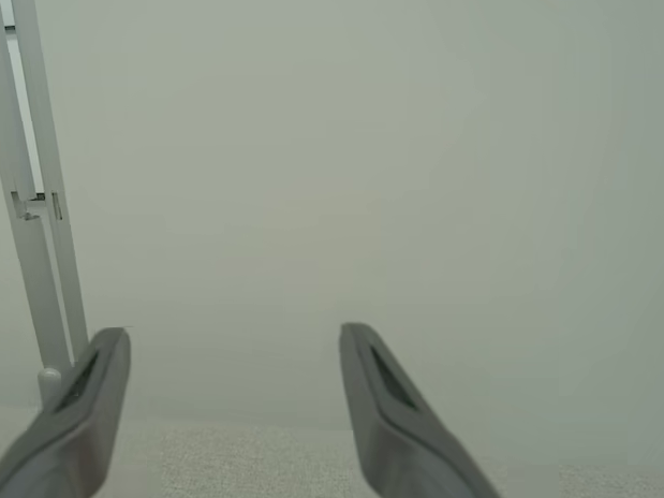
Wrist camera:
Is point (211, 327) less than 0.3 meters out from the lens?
no
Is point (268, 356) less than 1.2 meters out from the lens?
yes
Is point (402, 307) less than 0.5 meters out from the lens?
no
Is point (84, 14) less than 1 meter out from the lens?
yes
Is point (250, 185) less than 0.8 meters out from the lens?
yes
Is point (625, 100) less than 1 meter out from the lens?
yes
